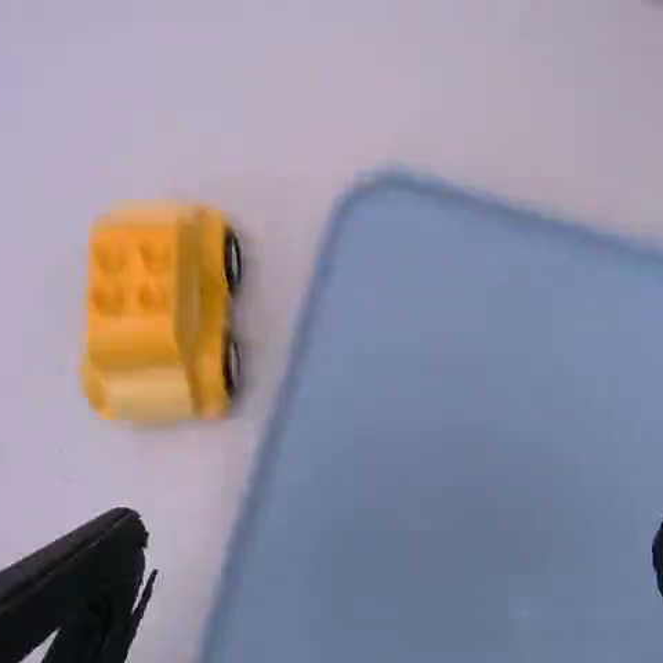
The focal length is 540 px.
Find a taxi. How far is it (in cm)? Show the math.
Pixel: (158, 312)
Edge pixels: (86, 312), (234, 316)
Span in the image = sqrt((234 - 86)^2 + (316 - 312)^2) = 148 px
Real span: about 5.9 cm
Depth = focal length * real span / span in the image = 540 * 5.9 / 148 = 21.5 cm
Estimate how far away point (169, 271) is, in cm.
21.1
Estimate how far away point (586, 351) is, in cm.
28.0
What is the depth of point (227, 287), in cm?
24.2
